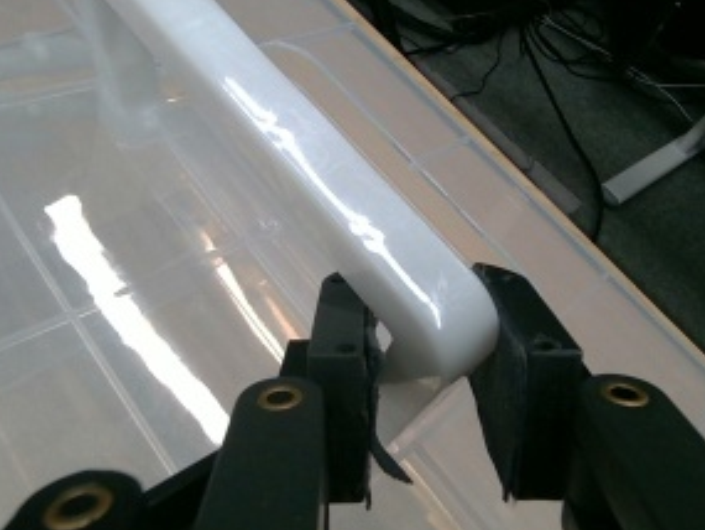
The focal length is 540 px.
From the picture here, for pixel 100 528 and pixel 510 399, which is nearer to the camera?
pixel 100 528

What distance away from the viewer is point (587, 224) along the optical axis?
1323mm

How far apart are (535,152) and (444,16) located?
1.776 ft

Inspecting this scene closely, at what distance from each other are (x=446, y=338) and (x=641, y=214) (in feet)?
4.907

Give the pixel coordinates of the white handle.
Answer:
(285,132)

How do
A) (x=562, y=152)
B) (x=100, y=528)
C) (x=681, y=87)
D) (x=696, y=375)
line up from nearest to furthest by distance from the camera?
1. (x=100, y=528)
2. (x=696, y=375)
3. (x=562, y=152)
4. (x=681, y=87)

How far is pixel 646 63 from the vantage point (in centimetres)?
167.4

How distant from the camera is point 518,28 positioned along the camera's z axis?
1.671 m

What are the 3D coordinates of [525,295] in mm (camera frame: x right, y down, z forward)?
(30, 5, 92)

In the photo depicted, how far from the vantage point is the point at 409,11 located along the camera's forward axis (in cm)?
162.4

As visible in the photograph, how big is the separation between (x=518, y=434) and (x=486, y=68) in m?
1.646

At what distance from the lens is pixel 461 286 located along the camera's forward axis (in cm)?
8.9

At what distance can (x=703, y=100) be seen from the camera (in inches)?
63.57

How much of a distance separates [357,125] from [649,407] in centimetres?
36.7

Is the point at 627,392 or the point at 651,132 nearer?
the point at 627,392

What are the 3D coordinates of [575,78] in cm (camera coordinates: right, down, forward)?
(68.2, -57.1, 161.2)

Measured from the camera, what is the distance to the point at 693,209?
141.8 cm

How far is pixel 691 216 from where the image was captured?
140.2 cm
